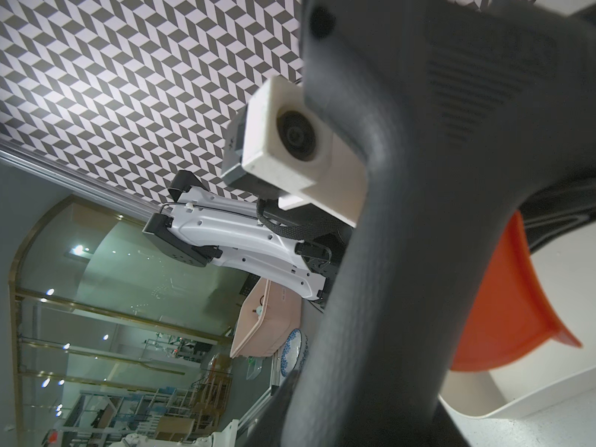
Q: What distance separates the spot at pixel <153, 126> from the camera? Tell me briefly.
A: Roughly 67.6 cm.
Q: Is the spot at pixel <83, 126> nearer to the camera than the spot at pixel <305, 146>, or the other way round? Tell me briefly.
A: The spot at pixel <305, 146>, I think.
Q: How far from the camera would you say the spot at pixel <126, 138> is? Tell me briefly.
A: Depth: 70.8 cm.
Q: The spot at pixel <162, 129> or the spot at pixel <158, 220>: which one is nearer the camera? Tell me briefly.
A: The spot at pixel <158, 220> is the nearer one.
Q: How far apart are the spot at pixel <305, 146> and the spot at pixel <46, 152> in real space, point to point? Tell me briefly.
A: About 95.7 cm.
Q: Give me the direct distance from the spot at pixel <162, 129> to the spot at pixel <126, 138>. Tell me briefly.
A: Straight line: 10.6 cm.
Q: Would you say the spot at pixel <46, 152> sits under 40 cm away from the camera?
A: No
